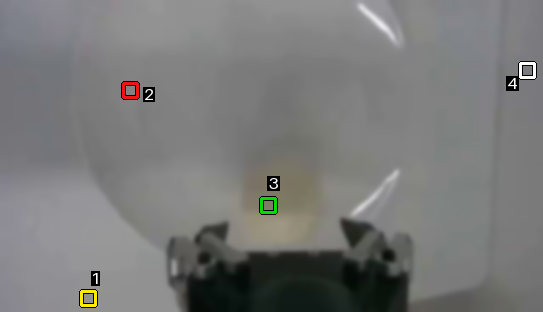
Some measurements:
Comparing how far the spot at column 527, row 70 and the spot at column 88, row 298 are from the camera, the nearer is the spot at column 88, row 298.
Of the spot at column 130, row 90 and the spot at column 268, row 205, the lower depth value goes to the spot at column 130, row 90.
